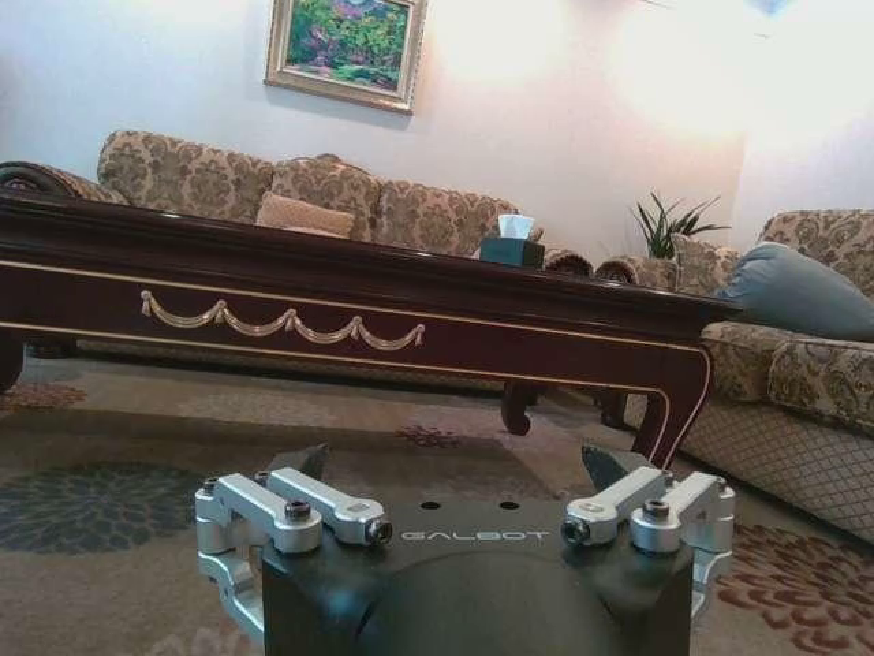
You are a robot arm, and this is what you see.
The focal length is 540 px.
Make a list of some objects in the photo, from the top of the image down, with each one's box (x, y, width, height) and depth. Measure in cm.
gold framed painting: [265, 0, 162, 113]; 289.4 cm
brown patterned sofa: [0, 131, 591, 145]; 245.2 cm
beige cushion: [98, 131, 175, 93]; 245.3 cm
beige cushion: [373, 180, 145, 77]; 272.6 cm
beige cushion: [255, 191, 100, 47]; 253.0 cm
green potted plant: [631, 191, 97, 67]; 334.3 cm
brown patterned sofa: [595, 210, 279, 333]; 133.9 cm
beige cushion: [672, 235, 68, 60]; 194.7 cm
dark green tissue box: [479, 238, 66, 30]; 132.1 cm
blue-gray pillow: [716, 242, 158, 100]; 162.7 cm
floral carpet: [0, 359, 874, 297]; 110.3 cm

